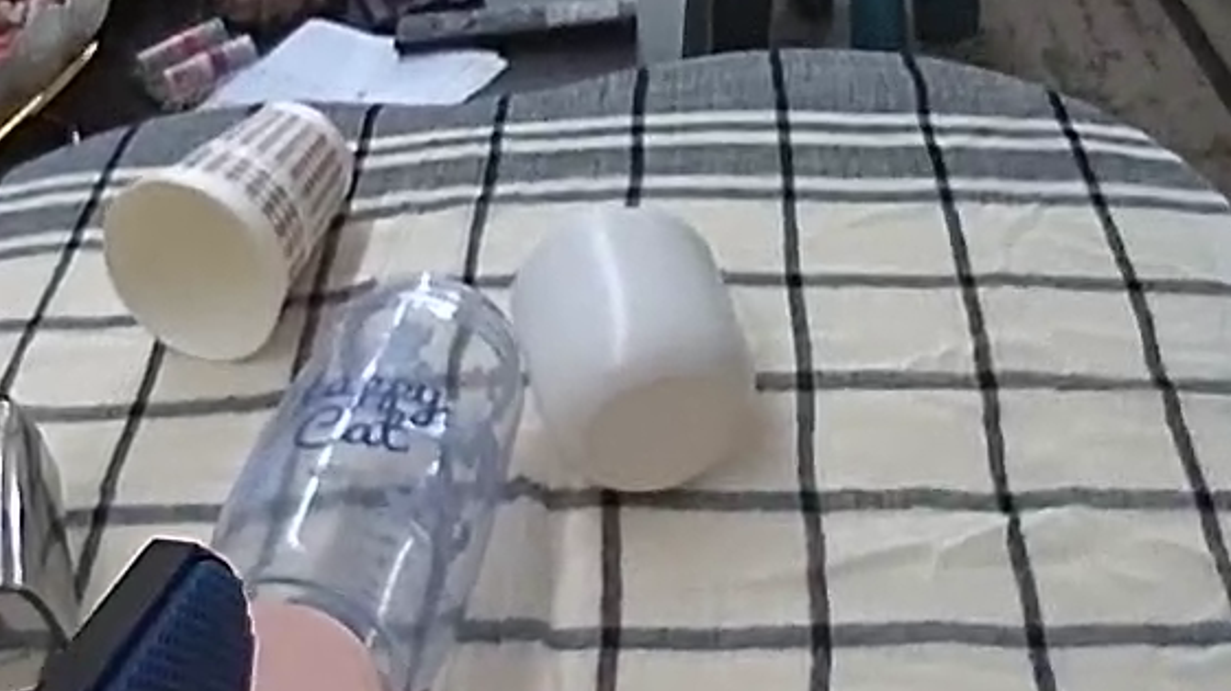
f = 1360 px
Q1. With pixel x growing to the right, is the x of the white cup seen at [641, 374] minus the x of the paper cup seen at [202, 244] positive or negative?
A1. positive

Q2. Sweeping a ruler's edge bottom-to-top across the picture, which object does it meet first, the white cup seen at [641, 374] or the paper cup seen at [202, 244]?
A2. the white cup

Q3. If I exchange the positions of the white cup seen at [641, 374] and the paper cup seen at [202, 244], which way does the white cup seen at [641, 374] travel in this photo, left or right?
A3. left

